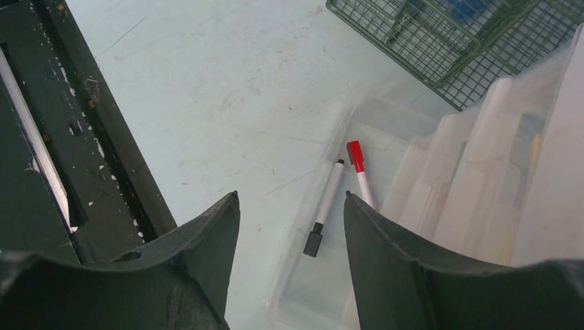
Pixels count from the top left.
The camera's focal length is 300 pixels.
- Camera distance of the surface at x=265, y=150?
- The surface at x=265, y=150 sits about 32.8cm away.
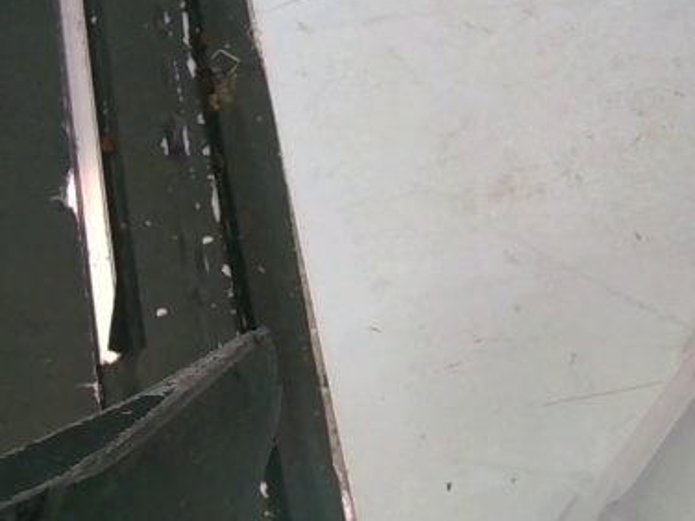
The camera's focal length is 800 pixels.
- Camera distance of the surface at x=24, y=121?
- The surface at x=24, y=121 sits about 40.8cm away.
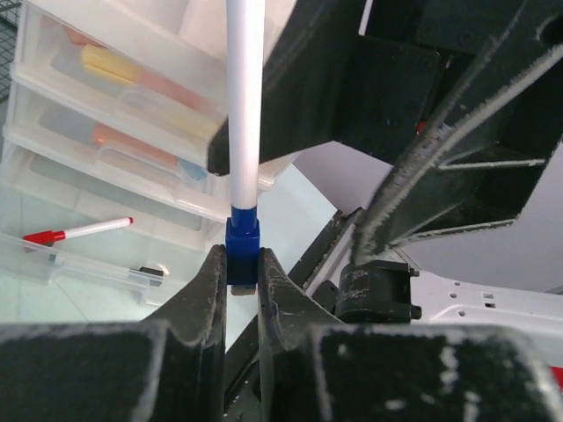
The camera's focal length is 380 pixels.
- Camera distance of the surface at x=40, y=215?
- The surface at x=40, y=215 sits about 34.9cm away.
